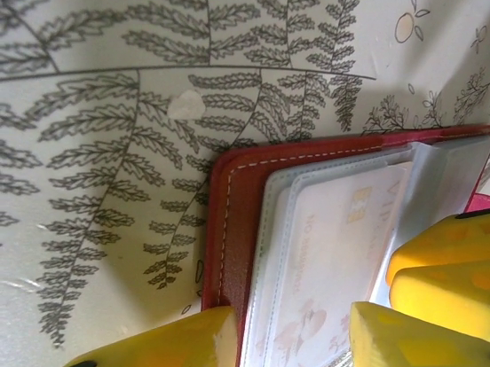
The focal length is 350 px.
Q: I want to know the distance between the gripper fingertips and the red card holder at (241,171).
(a) 6 mm
(b) 45 mm
(c) 23 mm
(d) 12 mm
A: (b)
